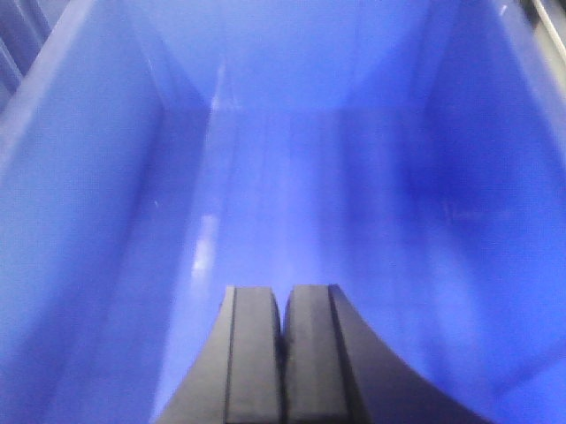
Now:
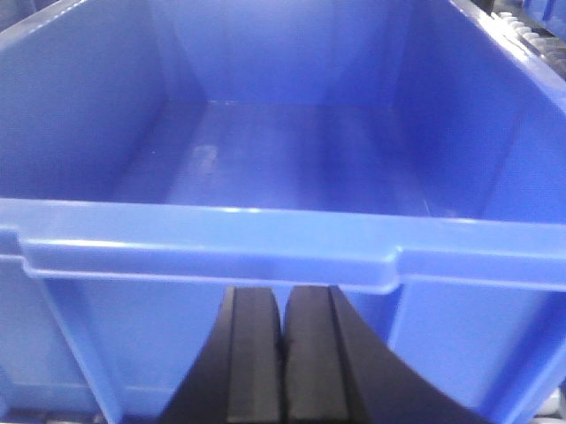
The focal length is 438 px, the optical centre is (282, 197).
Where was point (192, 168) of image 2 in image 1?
[200, 226]
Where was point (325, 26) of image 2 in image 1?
[347, 25]
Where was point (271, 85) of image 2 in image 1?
[283, 90]
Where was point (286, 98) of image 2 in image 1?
[300, 102]
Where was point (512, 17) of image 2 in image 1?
out of view
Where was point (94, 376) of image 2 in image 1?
out of view
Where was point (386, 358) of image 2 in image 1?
on the gripper
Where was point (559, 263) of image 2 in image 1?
out of view
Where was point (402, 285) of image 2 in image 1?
out of view
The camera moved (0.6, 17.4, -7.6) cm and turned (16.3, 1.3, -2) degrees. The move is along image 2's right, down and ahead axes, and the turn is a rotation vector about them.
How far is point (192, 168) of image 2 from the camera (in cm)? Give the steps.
In image 1: (200, 226)
Lens distortion: small
With the camera's turn undone = (200, 226) rotated by (-16.3, -1.3, 2) degrees = (181, 354)
Shift in y = 354 - 168 = 186 px
Pixels from centre = 354 - 197 = 157 px
Depth = (focal length * move down - pixels from centre * move ahead) / shift = (438 * 17.4 - 157 * (-7.6)) / 186 = (7621.2 - (-1193.2)) / 186 = 8814.4 / 186 = 47.4 cm
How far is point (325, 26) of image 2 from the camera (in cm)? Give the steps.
In image 1: (347, 25)
Lens distortion: small
With the camera's turn undone = (347, 25) rotated by (-16.3, -1.3, 2) degrees = (336, 160)
Shift in y = 160 - 26 = 134 px
Pixels from centre = 160 - 197 = -37 px
Depth = (focal length * move down - pixels from centre * move ahead) / shift = (438 * 17.4 - (-37) * (-7.6)) / 134 = (7621.2 - 281.2) / 134 = 7340 / 134 = 54.8 cm
